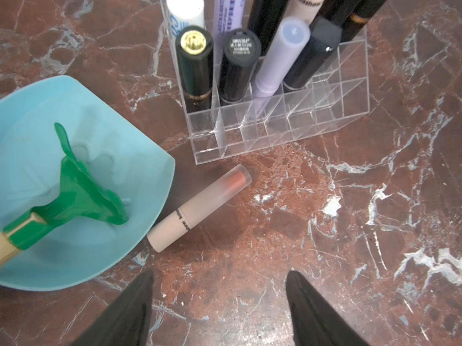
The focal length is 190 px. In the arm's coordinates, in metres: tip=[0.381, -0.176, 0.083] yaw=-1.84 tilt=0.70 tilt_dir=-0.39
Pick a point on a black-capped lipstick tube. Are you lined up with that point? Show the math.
Black-capped lipstick tube: pixel (193, 40)
Going straight down, the gripper lands at: (210, 256)
Error right in the image ~ -0.014 m
Error up in the image ~ 0.107 m
Image right, in the arm's axes = (cos(yaw), sin(yaw)) = (cos(-1.84), sin(-1.84)) = (-0.266, -0.964)
Image up, in the arm's axes = (-sin(yaw), cos(yaw)) = (0.964, -0.266)
Move = error right * image right + error up * image up = -0.014 * (-0.266, -0.964) + 0.107 * (0.964, -0.266) = (0.107, -0.015) m
New position = tip + move = (0.381, -0.176) + (0.107, -0.015) = (0.488, -0.191) m
Distance to move = sqrt(0.107**2 + (-0.015)**2) = 0.108 m
Lined up (within 0.02 m)? 0.108 >= 0.02, so no
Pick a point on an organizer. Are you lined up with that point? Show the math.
Organizer: pixel (255, 124)
Going straight down, the gripper lands at: (210, 256)
Error right in the image ~ 0.040 m
Error up in the image ~ 0.107 m
Image right, in the arm's axes = (cos(yaw), sin(yaw)) = (cos(-1.84), sin(-1.84)) = (-0.266, -0.964)
Image up, in the arm's axes = (-sin(yaw), cos(yaw)) = (0.964, -0.266)
Move = error right * image right + error up * image up = 0.040 * (-0.266, -0.964) + 0.107 * (0.964, -0.266) = (0.093, -0.067) m
New position = tip + move = (0.381, -0.176) + (0.093, -0.067) = (0.474, -0.243) m
Distance to move = sqrt(0.093**2 + (-0.067)**2) = 0.115 m
Lined up (within 0.02 m)? 0.115 >= 0.02, so no
